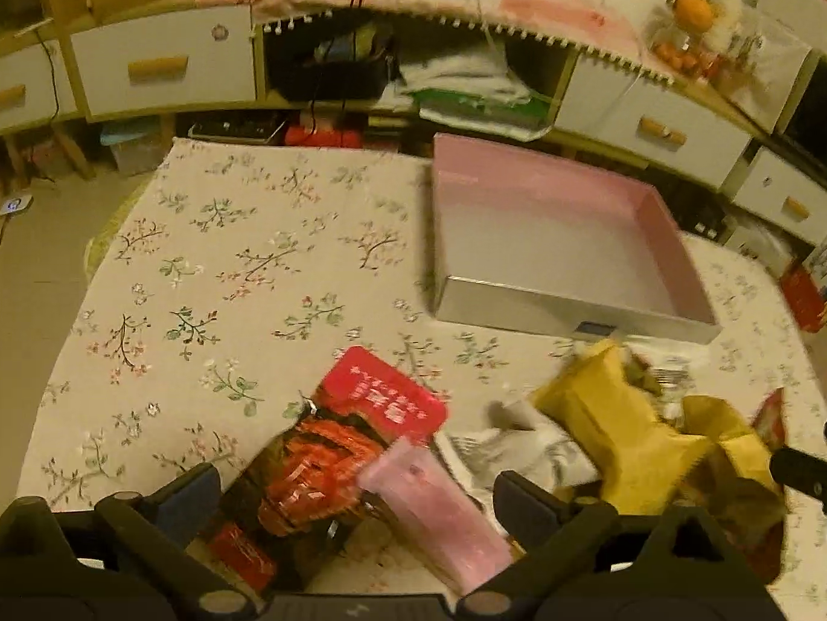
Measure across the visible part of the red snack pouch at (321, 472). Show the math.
Real size ≈ 6.3 cm
Endpoints: (278, 436), (362, 507)
Size in the image = √((362 - 278)² + (507 - 436)²) = 110 px
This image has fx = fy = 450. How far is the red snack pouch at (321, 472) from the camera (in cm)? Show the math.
Distance = focal length · real size / size in the image = 450 · 6.3 / 110 = 25.8 cm
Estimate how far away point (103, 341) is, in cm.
27.8
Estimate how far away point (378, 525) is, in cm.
23.8
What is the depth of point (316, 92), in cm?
70.5
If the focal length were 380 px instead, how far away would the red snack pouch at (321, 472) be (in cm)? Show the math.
Distance = focal length · real size / size in the image = 380 · 6.3 / 110 = 21.8 cm
